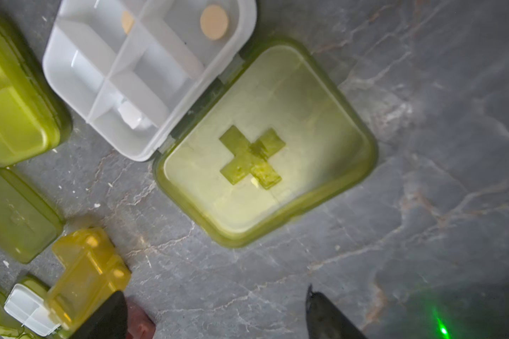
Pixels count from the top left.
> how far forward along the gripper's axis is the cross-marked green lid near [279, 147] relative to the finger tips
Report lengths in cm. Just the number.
4.9
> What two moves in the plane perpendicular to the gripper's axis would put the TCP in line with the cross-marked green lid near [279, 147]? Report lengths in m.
right 0.028 / up 0.042
